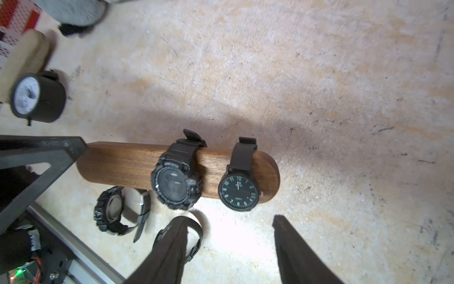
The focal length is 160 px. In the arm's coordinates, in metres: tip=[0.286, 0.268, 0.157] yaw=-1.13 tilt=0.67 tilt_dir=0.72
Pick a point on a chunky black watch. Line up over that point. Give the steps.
Chunky black watch: pixel (175, 175)
Going straight down, the gripper lands at: (242, 208)
Offset right in the image: about -0.064 m
Offset up in the image: about 0.028 m
Image right, in the arm's axes = (cos(yaw), sin(yaw)) = (cos(-1.13), sin(-1.13)) = (0.427, -0.904)
Image up, in the arm's axes = (-sin(yaw), cos(yaw)) = (0.904, 0.427)
Move = offset right * image right + offset up * image up = -0.064 * (0.427, -0.904) + 0.028 * (0.904, 0.427) = (-0.002, 0.070) m
New position = tip + move = (0.286, 0.268) + (-0.002, 0.070) = (0.284, 0.338) m
Distance to move = sqrt((-0.002)^2 + 0.070^2) = 0.070 m
Lined up before the move (within 0.02 m)? 0.070 >= 0.02, so no
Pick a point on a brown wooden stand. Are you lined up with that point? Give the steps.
Brown wooden stand: pixel (115, 164)
Going straight down, the gripper lands at: (242, 208)
Offset right in the image: about -0.155 m
Offset up in the image: about 0.040 m
Image right, in the arm's axes = (cos(yaw), sin(yaw)) = (cos(-1.13), sin(-1.13)) = (0.427, -0.904)
Image up, in the arm's axes = (-sin(yaw), cos(yaw)) = (0.904, 0.427)
Move = offset right * image right + offset up * image up = -0.155 * (0.427, -0.904) + 0.040 * (0.904, 0.427) = (-0.030, 0.157) m
New position = tip + move = (0.286, 0.268) + (-0.030, 0.157) = (0.256, 0.425) m
Distance to move = sqrt((-0.030)^2 + 0.157^2) = 0.160 m
Lined up (within 0.02 m)? 0.160 >= 0.02, so no
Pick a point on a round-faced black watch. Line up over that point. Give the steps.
Round-faced black watch: pixel (109, 207)
Going straight down, the gripper lands at: (242, 208)
Offset right in the image: about -0.213 m
Offset up in the image: about -0.020 m
Image right, in the arm's axes = (cos(yaw), sin(yaw)) = (cos(-1.13), sin(-1.13)) = (0.427, -0.904)
Image up, in the arm's axes = (-sin(yaw), cos(yaw)) = (0.904, 0.427)
Move = offset right * image right + offset up * image up = -0.213 * (0.427, -0.904) + (-0.020) * (0.904, 0.427) = (-0.109, 0.184) m
New position = tip + move = (0.286, 0.268) + (-0.109, 0.184) = (0.177, 0.452) m
Distance to move = sqrt((-0.109)^2 + 0.184^2) = 0.214 m
Lined up before the move (within 0.02 m)? 0.214 >= 0.02, so no
